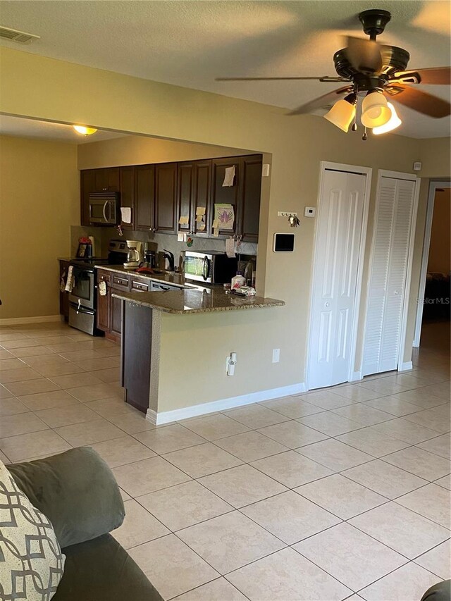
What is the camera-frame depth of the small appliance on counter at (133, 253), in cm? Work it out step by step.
Edges: (136, 240), (132, 269)
True size across the line of sight ≈ 37.7 cm
Size in the image = sqrt((136 - 132)^2 + (269 - 240)^2) = 29 px
Focal length ≈ 510 px
Distance = focal length * true size / size in the image = 510 * 37.7 / 29 = 663.0 cm
